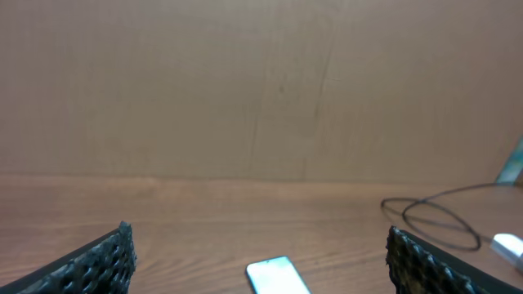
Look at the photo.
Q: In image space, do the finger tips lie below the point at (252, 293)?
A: No.
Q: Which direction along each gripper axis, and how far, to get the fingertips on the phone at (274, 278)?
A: 0.020m to the right; 0.280m down; 0.201m forward.
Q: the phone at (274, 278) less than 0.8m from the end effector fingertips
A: Yes.
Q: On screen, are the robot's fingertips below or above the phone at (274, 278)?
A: Above.
